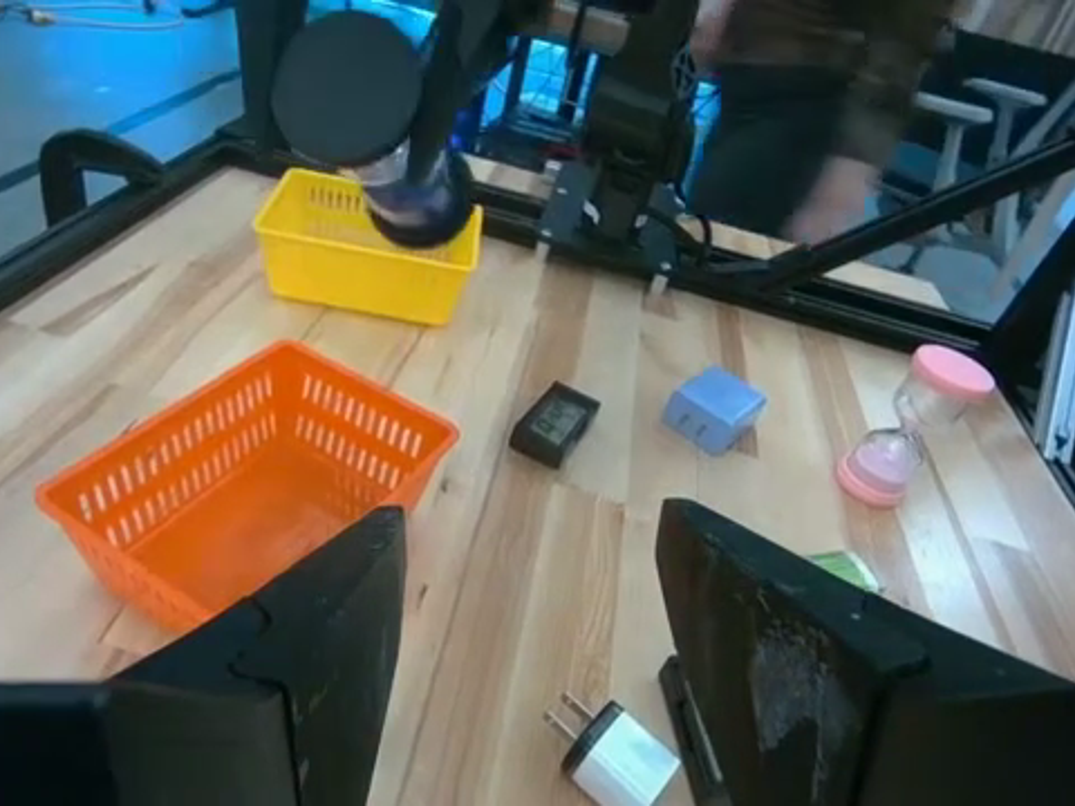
estimated width of the black timer (cm)	3
distant one of the blue block, the white plug located at (621, 769)	blue block
the blue block_width (cm)	5
range to the orange basket (cm)	38
